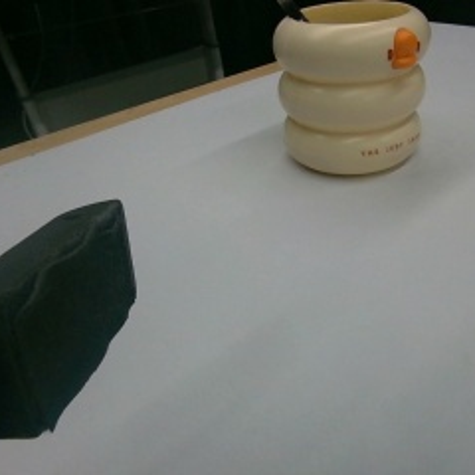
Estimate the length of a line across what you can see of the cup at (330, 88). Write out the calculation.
Physical size ≈ 9.6 cm
Opposite edges: (280, 88), (424, 88)
Apparent size = 424 - 280 = 144 px
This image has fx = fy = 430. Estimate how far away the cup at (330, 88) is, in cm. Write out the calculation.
Distance from the camera = focal length · physical size / apparent size = 430 · 9.6 / 144 = 28.7 cm
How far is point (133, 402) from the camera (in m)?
0.172
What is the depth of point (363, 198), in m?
0.281
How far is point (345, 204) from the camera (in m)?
0.277
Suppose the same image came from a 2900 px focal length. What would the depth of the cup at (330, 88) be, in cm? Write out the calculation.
Distance from the camera = focal length · physical size / apparent size = 2900 · 9.6 / 144 = 193.3 cm
